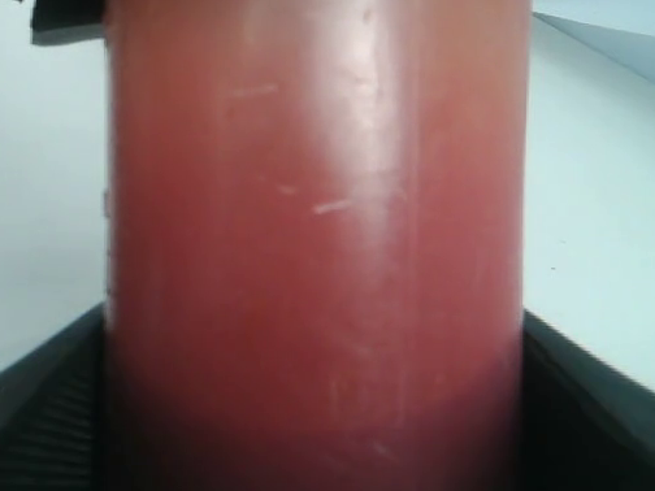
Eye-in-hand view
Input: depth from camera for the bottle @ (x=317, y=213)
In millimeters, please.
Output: 83
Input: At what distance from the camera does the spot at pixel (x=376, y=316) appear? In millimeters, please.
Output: 85
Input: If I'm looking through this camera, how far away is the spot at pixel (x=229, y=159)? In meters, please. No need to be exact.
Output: 0.08
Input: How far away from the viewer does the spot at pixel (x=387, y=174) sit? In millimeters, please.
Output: 85
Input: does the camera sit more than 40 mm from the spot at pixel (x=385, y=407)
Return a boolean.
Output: true
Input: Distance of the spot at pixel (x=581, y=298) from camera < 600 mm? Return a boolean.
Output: true
